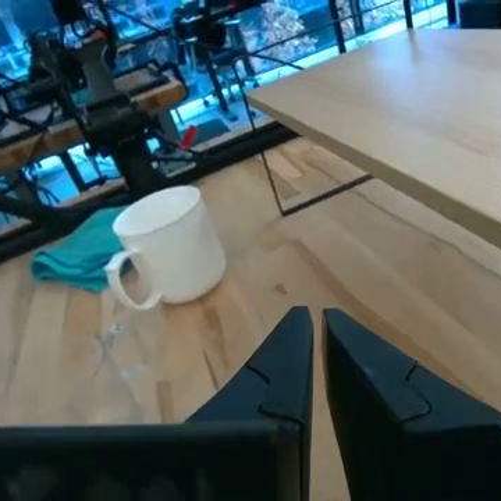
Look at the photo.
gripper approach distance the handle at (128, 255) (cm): 27.0
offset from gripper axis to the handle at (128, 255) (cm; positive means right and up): -14.4, -8.7
